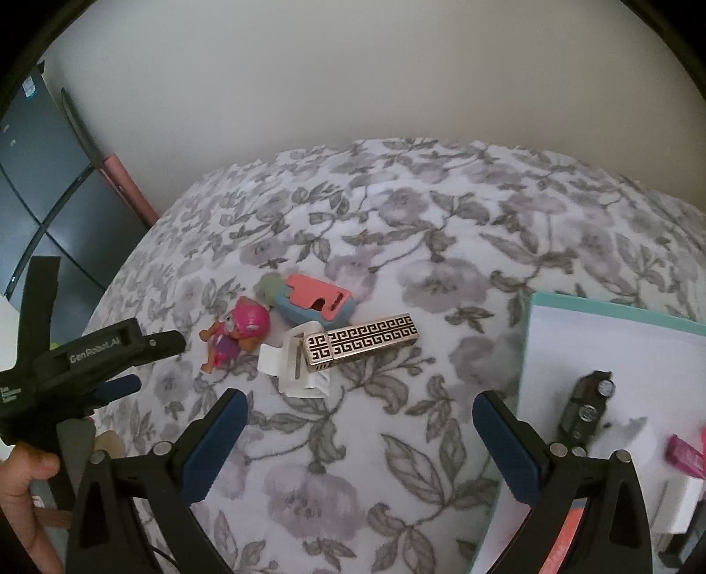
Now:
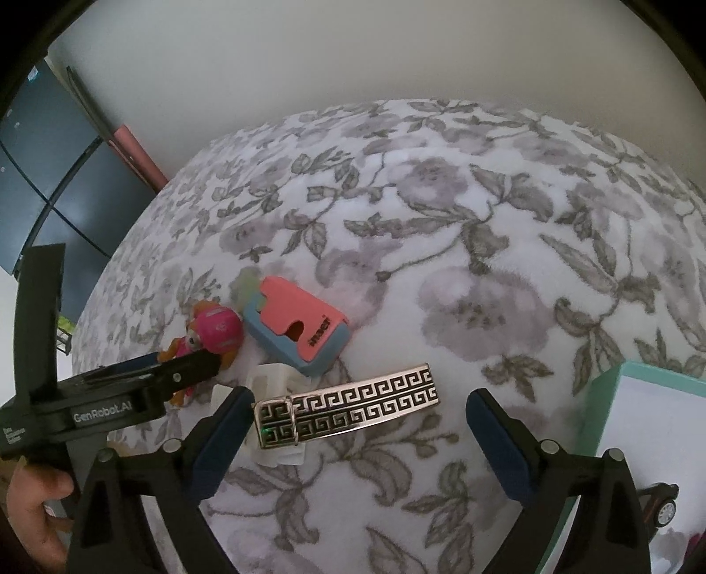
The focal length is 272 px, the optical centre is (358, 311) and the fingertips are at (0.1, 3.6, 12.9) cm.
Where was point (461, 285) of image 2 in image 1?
[426, 270]
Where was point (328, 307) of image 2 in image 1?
[339, 288]
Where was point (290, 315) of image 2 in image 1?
[313, 295]
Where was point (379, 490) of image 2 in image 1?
[386, 403]
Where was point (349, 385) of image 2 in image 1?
[361, 325]
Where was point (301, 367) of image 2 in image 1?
[325, 325]
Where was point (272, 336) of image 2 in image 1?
[301, 310]
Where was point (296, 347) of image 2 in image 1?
[320, 314]
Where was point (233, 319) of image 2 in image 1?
[262, 309]
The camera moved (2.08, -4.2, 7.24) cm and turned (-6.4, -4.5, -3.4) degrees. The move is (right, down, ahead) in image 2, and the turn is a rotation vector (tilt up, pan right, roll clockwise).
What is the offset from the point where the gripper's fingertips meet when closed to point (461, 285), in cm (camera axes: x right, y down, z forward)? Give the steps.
Same point in image 1: (426, 270)
Lens distortion: small
Corrected for the turn = (426, 270) rotated by (6.4, 4.5, 3.4) degrees = (454, 242)
Shift in y = 242 − 285 = -43 px
Pixels from centre = 242 − 311 = -69 px
Depth = (focal length × move down − pixels from centre × move ahead) / shift = (272 × (-4.2) − (-69) × 7.24) / (-43) = (-1142.4 − (-499.56)) / (-43) = -642.84 / (-43) = 14.9 cm
Right of the camera ≈ 6.0 cm
Down from the camera ≈ -1.5 cm
From the fingertips = (right, down, depth) − fingertips = (6.0, -1.5, 14.9) − (0.1, 3.6, 12.9) = (5.9, -5.1, 2.0) cm
Between the fingers? no
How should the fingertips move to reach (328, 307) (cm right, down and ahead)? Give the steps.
Same point in image 1: (339, 288)
Lens distortion: small
Corrected for the turn = (339, 288) rotated by (6.4, 4.5, 3.4) degrees = (363, 257)
Shift in y = 257 − 307 = -50 px
Pixels from centre = 257 − 311 = -54 px
Depth = (focal length × move down − pixels from centre × move ahead) / shift = (272 × (-4.2) − (-54) × 7.24) / (-50) = (-1142.4 − (-390.96)) / (-50) = -751.44 / (-50) = 15.0 cm
Right of the camera = (x − centre x) × depth / focal length = (328 − 358) × 15.0 / 272 = -1.7 cm
Down from the camera = (y − centre y) × depth / focal length = (307 − 311) × 15.0 / 272 = -0.2 cm
From the fingertips = (right, down, depth) − fingertips = (-1.7, -0.2, 15.0) − (0.1, 3.6, 12.9) = (-1.8, -3.8, 2.1) cm
Between the fingers? no
